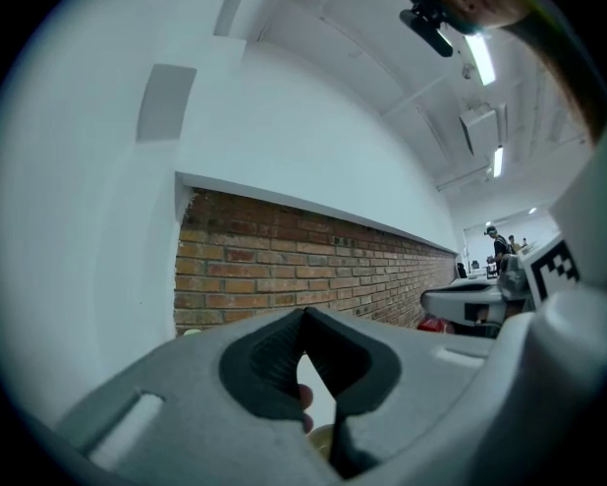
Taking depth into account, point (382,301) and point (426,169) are 3124 mm apart.
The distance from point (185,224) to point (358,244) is 907 mm.
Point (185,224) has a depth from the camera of 462 mm.
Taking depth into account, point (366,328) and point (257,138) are 665 mm apart.
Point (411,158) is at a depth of 1714 mm.
